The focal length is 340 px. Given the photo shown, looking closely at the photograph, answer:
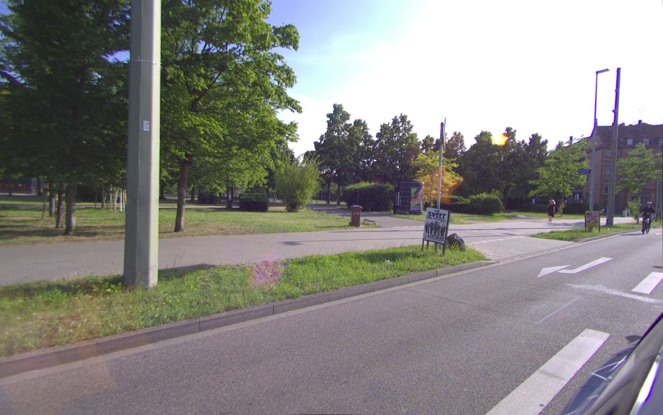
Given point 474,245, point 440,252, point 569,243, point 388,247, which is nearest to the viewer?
point 440,252

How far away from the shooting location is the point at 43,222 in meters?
13.0

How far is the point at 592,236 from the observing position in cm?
1519

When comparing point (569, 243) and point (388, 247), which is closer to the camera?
point (388, 247)

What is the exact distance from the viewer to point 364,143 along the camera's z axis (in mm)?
53900

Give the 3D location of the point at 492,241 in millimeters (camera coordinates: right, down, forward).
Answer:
(5993, 1315, 12400)

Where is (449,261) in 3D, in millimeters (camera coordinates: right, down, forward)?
(2883, 1313, 8080)

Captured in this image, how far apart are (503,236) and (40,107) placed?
52.1ft

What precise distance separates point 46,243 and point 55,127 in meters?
3.28

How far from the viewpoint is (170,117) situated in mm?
8831

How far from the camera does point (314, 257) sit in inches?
290

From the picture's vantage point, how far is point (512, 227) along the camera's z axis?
18.7 meters

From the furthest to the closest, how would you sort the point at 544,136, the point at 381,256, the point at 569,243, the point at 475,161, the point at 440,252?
the point at 544,136
the point at 475,161
the point at 569,243
the point at 440,252
the point at 381,256

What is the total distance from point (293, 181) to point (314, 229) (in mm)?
15660

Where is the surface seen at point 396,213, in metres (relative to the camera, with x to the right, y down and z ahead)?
(5.11, 0.71, 25.30)

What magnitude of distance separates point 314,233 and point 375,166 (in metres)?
40.2

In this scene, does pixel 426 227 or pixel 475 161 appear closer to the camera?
pixel 426 227

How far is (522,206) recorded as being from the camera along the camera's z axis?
56277 mm

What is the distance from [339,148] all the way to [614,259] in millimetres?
41558

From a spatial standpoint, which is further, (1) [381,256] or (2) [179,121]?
(2) [179,121]

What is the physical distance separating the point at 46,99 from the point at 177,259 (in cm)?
525

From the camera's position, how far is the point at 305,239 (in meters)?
10.4

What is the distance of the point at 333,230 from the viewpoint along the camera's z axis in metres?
12.8
